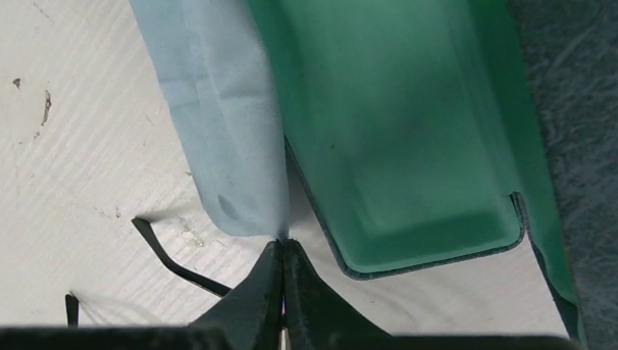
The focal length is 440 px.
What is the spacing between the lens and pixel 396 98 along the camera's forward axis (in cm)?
15.3

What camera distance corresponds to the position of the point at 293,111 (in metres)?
0.162

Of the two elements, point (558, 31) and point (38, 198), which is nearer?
point (558, 31)

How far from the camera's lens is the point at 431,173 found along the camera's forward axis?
0.161 meters

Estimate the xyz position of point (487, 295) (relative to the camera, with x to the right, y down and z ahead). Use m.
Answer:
(0.073, 0.049, 0.181)

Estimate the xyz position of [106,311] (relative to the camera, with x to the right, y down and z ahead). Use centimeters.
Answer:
(-11.4, 7.7, 23.7)

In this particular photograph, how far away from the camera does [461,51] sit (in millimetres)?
142

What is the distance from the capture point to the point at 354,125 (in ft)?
0.526

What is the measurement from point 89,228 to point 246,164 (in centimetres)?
11.2

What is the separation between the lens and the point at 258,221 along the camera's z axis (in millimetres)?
164

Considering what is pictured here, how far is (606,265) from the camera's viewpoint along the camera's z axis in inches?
3.03

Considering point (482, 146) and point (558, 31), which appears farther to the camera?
point (482, 146)

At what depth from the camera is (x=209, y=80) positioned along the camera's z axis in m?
0.146

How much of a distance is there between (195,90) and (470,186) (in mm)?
104

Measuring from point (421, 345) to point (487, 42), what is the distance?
121mm

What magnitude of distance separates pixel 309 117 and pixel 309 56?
0.022 metres

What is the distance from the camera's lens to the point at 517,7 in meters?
0.064

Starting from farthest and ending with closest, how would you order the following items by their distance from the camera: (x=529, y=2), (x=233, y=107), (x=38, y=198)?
(x=38, y=198), (x=233, y=107), (x=529, y=2)

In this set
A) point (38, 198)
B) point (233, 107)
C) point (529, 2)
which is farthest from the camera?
point (38, 198)

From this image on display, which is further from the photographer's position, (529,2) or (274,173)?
(274,173)

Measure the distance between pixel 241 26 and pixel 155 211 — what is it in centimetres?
10.4

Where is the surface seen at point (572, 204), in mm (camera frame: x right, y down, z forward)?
(43, 5, 74)

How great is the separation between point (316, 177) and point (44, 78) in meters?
0.124
